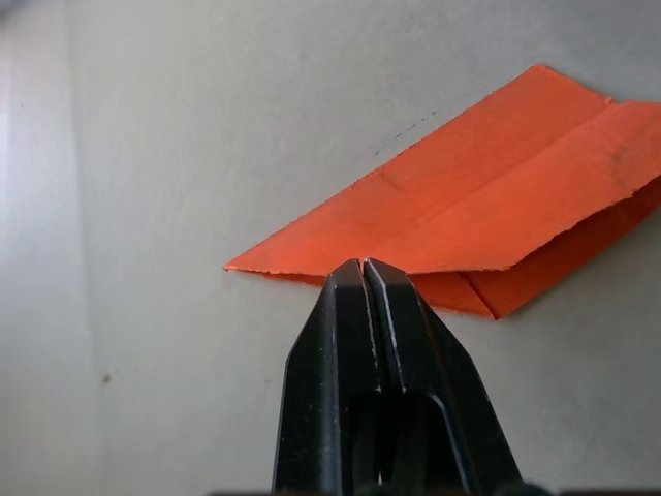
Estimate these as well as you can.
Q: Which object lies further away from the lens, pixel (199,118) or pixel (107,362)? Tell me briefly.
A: I'd go with pixel (199,118).
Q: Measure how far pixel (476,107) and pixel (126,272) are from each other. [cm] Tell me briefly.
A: roughly 14.5cm
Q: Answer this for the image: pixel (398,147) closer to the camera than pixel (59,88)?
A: Yes.
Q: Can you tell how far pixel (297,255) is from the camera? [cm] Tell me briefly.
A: Its depth is about 13.8cm.
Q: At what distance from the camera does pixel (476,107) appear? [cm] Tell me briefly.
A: 14.8cm from the camera.
